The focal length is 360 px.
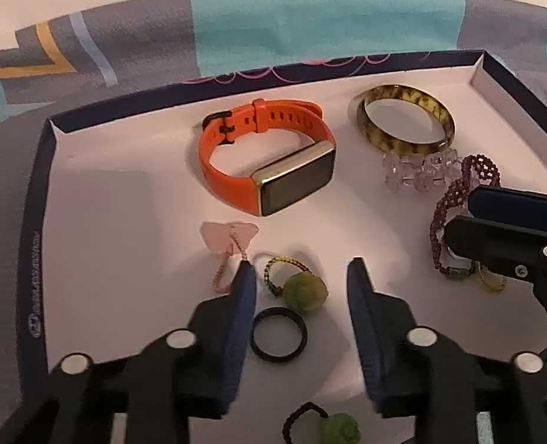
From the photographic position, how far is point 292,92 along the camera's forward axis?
0.197m

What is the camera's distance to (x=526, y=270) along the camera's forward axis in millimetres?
103

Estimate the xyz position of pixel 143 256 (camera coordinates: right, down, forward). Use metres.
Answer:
(-0.057, 0.016, 0.150)

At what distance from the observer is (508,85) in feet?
0.668

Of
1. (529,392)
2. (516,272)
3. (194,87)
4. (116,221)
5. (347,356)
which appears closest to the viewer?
(529,392)

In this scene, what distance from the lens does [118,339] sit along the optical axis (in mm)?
129

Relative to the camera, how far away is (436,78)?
0.727 ft

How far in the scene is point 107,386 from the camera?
7.1 cm

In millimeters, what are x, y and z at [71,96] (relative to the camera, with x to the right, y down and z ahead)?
(-161, -93, 240)

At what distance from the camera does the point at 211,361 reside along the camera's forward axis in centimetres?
7.8

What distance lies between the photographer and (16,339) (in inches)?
3.85

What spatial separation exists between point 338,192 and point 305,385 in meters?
0.092

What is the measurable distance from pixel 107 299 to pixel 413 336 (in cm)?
11.8

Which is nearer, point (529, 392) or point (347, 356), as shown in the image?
point (529, 392)

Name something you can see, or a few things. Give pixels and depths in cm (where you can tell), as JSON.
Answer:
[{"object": "white tray", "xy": [103, 176], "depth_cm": 17.4}, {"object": "orange watch", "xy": [265, 155]}, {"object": "mottled bangle", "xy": [406, 120]}, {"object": "pink charm", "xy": [230, 238], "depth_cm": 15.3}, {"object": "green bead ring", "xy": [297, 285]}, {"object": "black ring", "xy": [279, 336]}]

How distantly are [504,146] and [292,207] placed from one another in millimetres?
151

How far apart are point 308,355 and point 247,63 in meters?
0.222

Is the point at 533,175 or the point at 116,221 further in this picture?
the point at 533,175
